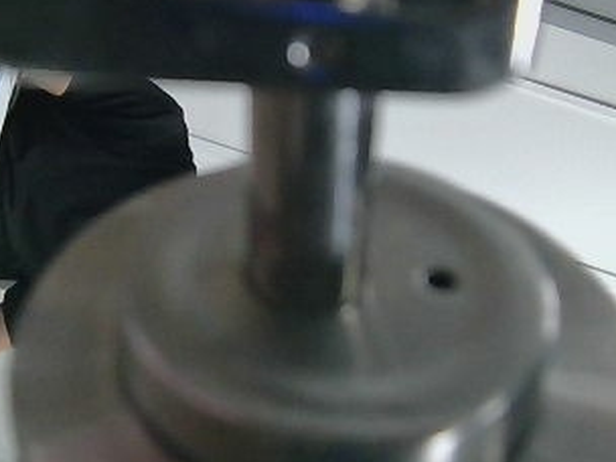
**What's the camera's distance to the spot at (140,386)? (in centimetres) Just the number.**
12.3

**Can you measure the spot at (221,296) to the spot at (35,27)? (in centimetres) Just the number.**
4.7

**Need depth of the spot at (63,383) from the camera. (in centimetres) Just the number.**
12.8

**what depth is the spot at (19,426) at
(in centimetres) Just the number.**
12.5

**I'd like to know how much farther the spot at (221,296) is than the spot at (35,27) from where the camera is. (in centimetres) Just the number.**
2.9

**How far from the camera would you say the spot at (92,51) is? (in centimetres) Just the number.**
10.3

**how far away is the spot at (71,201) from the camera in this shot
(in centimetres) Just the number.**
160.0

